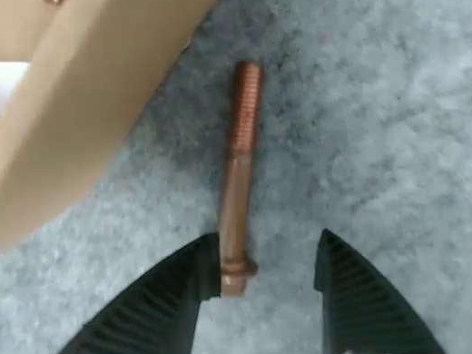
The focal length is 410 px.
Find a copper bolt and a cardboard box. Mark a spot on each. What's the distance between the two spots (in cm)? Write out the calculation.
Copper bolt: at (237, 177), depth: about 13.2 cm
Cardboard box: at (82, 95), depth: about 8.9 cm
Difference across the image: about 3.7 cm
Depth difference = 13.2 - 8.9 = 4.3 cm
Total distance = sqrt(difference across the image^2 + depth difference^2) = sqrt(3.7^2 + 4.3^2) = 5.7 cm
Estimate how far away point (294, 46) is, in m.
0.132
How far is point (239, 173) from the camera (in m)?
0.132
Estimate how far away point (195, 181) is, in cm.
14.5
